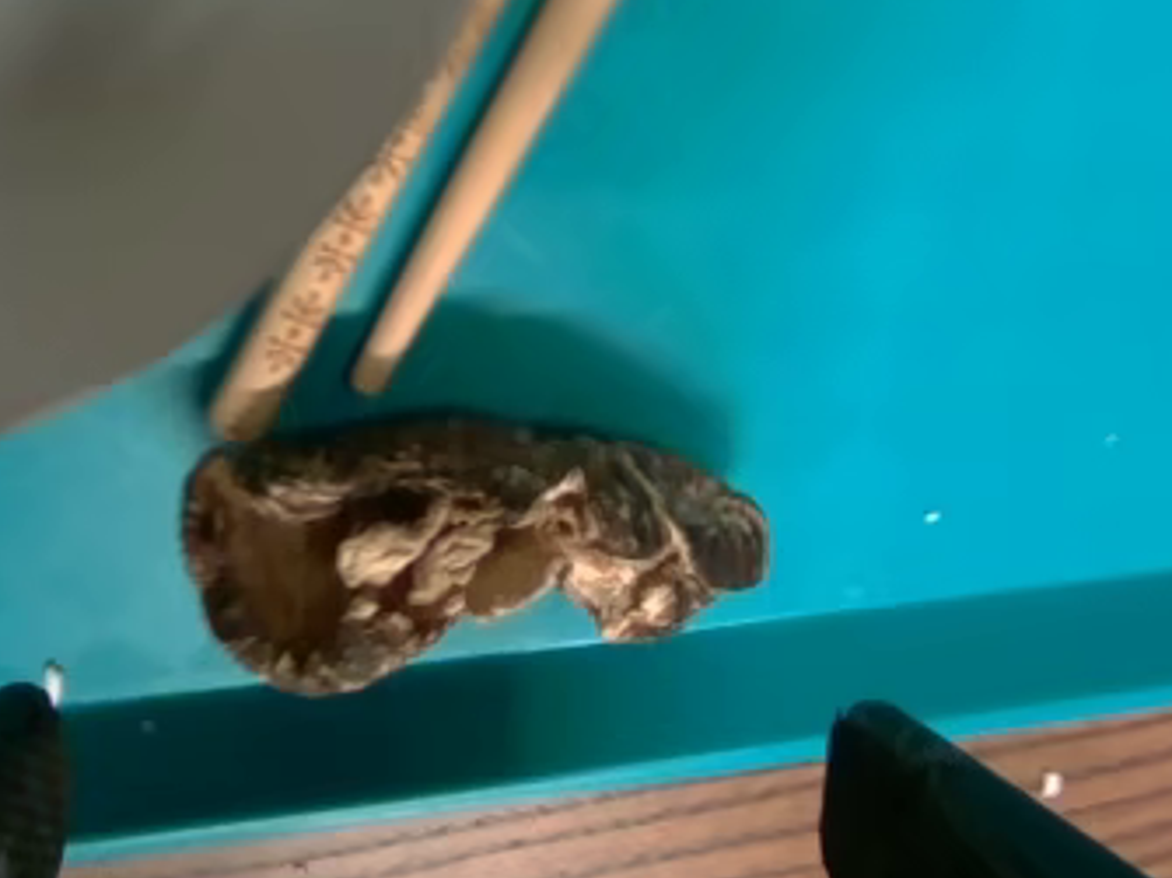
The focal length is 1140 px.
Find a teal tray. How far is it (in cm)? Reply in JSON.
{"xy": [1033, 218], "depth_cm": 15.0}
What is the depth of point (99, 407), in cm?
14.0
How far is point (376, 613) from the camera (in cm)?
12.9
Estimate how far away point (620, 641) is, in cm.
15.2
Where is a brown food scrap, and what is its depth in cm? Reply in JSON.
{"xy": [372, 533], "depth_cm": 12.7}
